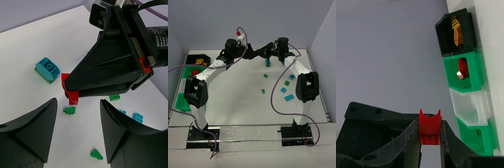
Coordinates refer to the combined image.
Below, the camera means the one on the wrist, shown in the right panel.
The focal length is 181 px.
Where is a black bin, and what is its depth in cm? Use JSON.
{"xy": [442, 35], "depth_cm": 66.5}
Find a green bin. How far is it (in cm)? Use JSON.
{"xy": [477, 79], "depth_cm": 55.1}
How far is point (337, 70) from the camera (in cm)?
71.2
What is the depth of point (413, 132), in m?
0.11
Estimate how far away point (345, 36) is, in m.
0.69
